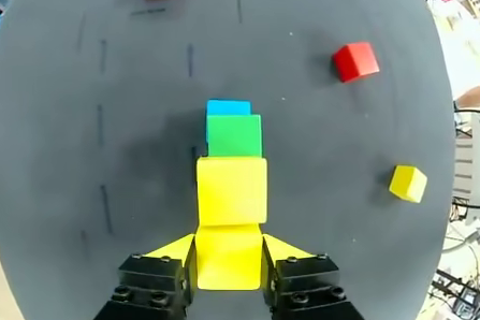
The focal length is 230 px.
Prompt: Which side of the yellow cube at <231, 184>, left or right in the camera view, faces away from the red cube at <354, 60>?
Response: left

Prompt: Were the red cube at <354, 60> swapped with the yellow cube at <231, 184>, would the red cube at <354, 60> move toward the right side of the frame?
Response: no

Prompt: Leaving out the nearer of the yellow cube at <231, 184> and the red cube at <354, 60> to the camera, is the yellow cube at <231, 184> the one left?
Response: no

